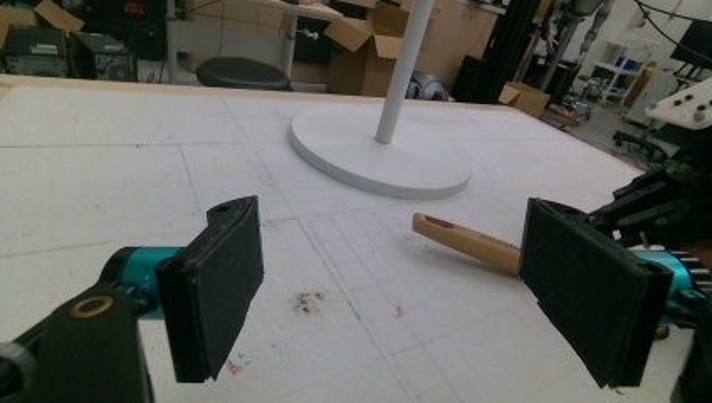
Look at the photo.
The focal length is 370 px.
Query: Taking depth into account, what's the distance between the spot at (x=125, y=123) and the handle at pixel (x=465, y=242)? Answer in a sentence.
Result: The distance of the spot at (x=125, y=123) from the handle at pixel (x=465, y=242) is about 0.326 m.
Query: Is the spot at (x=363, y=51) nearer to the camera than the spot at (x=188, y=229), or the other way round? Answer in a sentence.
Result: Of the spot at (x=363, y=51) and the spot at (x=188, y=229), the one nearer the lens is the spot at (x=188, y=229).
Query: Who's farther from the camera here, the handle at pixel (x=465, y=242) or the spot at (x=410, y=115)? Answer in a sentence.
Result: Out of the handle at pixel (x=465, y=242) and the spot at (x=410, y=115), the one further from the camera is the spot at (x=410, y=115).
Query: Find the depth of the spot at (x=479, y=96). Answer in a sentence.
Result: The image puts the spot at (x=479, y=96) at a depth of 1.548 m.
Query: How distant is the spot at (x=363, y=51) from the spot at (x=410, y=115)? Answer in a sentence.
Result: The segment joining the spot at (x=410, y=115) and the spot at (x=363, y=51) has a length of 1.876 m.
Query: How far back from the lens is the spot at (x=125, y=123)? Answer in a sentence.
Result: By my estimate, the spot at (x=125, y=123) is 0.343 m from the camera.
Query: From where the camera stands, is the spot at (x=576, y=59) or the spot at (x=392, y=282) closer? Answer in a sentence.
Result: Out of the spot at (x=576, y=59) and the spot at (x=392, y=282), closest to the camera is the spot at (x=392, y=282).
Query: distance the spot at (x=576, y=59) and the spot at (x=392, y=282)
Answer in a sentence.
Result: distance from the spot at (x=576, y=59) to the spot at (x=392, y=282) is roughly 4.170 m
